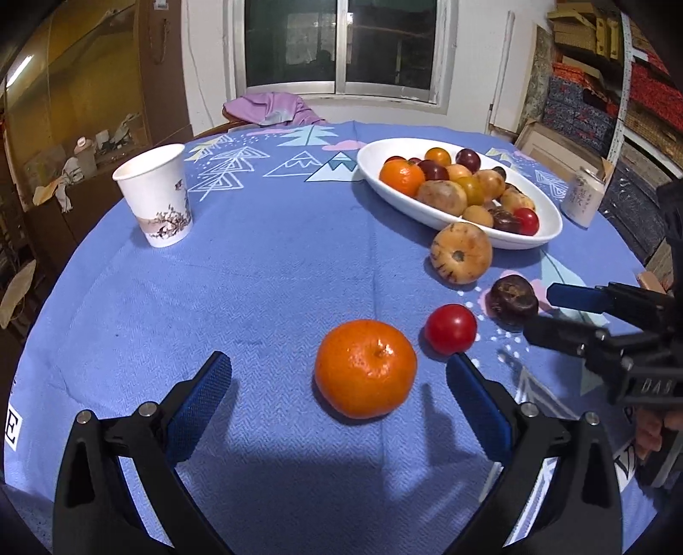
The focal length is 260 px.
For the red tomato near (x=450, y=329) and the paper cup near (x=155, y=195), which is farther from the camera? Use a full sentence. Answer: Depth comparison of the red tomato near (x=450, y=329) and the paper cup near (x=155, y=195): the farther is the paper cup.
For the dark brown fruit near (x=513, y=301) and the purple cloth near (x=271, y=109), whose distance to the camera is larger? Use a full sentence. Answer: Comparing the dark brown fruit near (x=513, y=301) with the purple cloth near (x=271, y=109), the object at greater depth is the purple cloth.
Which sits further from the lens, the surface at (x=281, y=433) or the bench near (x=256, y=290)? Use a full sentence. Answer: Of the two, the bench near (x=256, y=290) and the surface at (x=281, y=433), the farther is the bench near (x=256, y=290).
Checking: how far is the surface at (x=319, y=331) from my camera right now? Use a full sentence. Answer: Relative to the camera, the surface at (x=319, y=331) sits at a depth of 6.2 inches.
